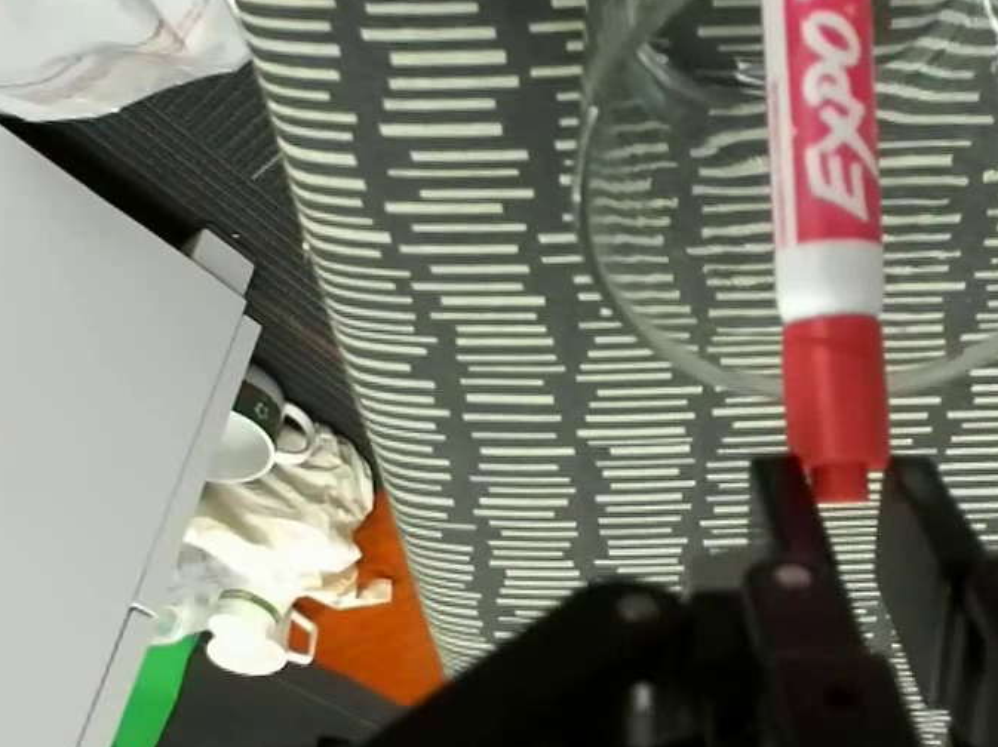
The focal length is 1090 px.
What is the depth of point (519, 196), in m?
0.251
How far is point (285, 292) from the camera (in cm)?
96.8
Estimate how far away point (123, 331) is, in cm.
78.0
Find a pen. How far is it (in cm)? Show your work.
Pixel: (831, 141)
Edge pixels: (775, 217), (880, 211)
Apparent span = sqrt((880 - 775)^2 + (217 - 211)^2) = 105 px
Physical span: about 1.7 cm
Depth = focal length * physical span / apparent span = 1090 * 1.7 / 105 = 17.6 cm
